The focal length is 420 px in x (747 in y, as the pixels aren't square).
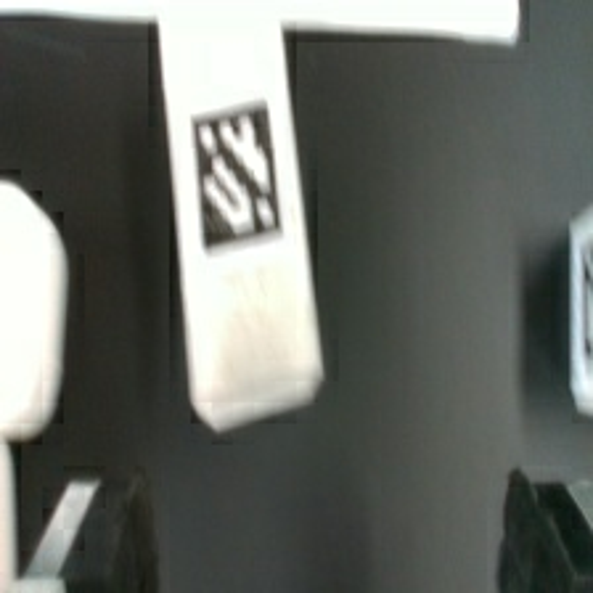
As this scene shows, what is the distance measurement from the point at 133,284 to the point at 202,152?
1.69 inches

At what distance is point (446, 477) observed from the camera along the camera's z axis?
0.127 meters

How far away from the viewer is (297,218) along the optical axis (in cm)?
10.0

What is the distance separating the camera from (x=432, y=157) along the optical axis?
14.0 cm

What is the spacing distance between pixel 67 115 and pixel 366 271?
100 mm

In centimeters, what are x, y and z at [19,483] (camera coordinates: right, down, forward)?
(-8.1, 3.1, 12.1)

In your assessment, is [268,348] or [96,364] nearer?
[268,348]

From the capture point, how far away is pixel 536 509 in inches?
2.93

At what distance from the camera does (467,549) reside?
0.410ft

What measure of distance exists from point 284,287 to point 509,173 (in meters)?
0.088

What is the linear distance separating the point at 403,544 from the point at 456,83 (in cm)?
8.7

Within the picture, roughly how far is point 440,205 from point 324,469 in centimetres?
6.2

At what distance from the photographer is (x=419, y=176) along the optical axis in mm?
139

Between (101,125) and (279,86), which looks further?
(101,125)

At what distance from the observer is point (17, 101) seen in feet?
0.439

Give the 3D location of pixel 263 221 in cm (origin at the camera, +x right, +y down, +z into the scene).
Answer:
(-0.9, -1.0, 10.0)

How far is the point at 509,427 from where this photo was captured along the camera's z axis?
13.0 centimetres

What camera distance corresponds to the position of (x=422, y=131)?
5.53 inches

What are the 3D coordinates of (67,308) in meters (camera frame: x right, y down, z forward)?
(-0.071, 0.003, 0.127)

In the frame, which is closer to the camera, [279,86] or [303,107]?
[279,86]

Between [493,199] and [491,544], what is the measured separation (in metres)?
0.061
